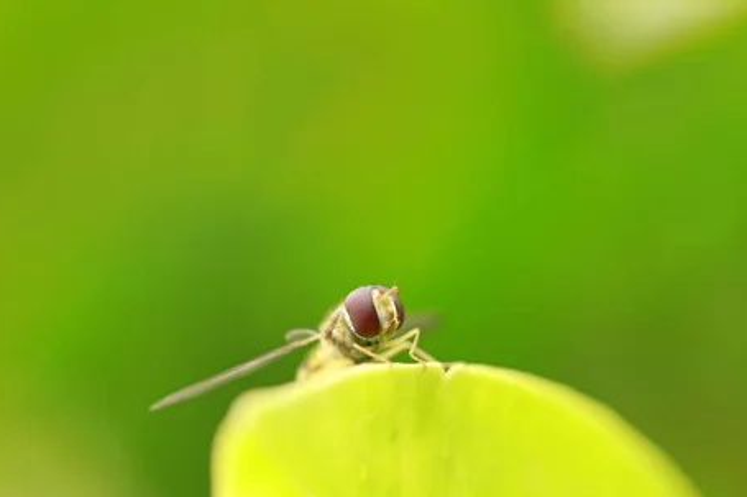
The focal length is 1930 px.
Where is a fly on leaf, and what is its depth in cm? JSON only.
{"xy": [335, 341], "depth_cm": 7.4}
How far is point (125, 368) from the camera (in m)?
0.070
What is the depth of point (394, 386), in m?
0.048
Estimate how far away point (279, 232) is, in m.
0.073
